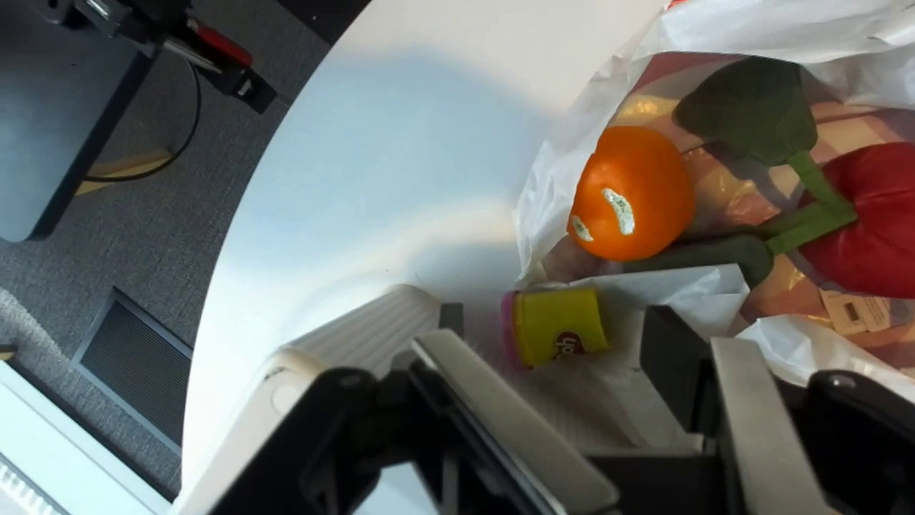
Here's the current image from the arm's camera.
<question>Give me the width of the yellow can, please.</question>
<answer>Maybe 2.2in.</answer>
